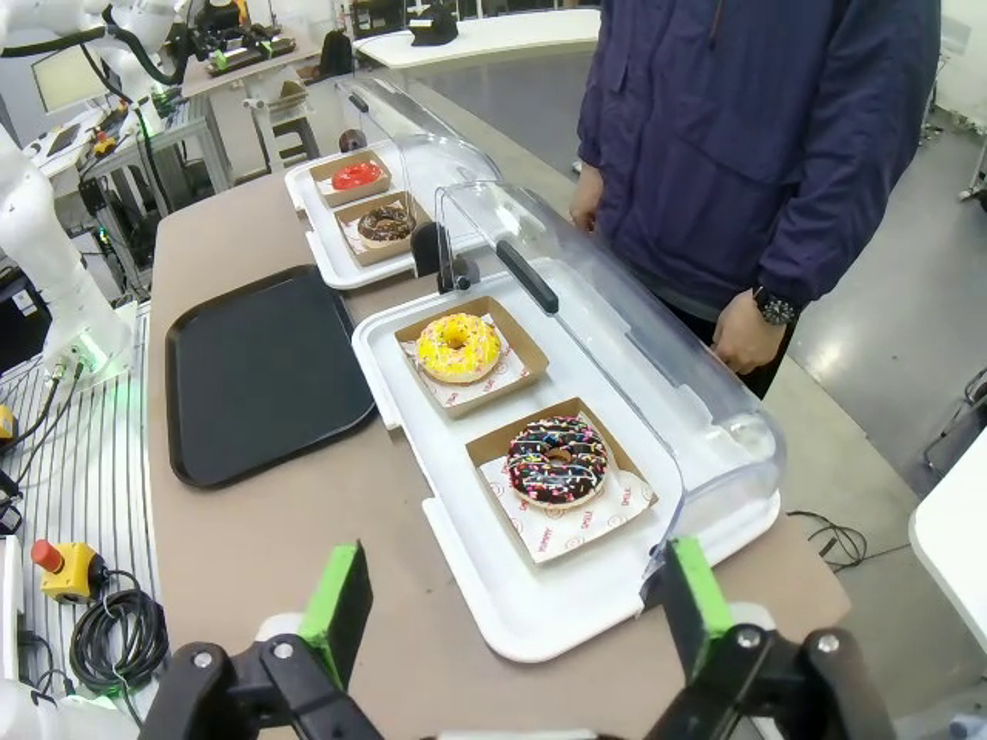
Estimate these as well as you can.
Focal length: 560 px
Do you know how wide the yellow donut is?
0.093m

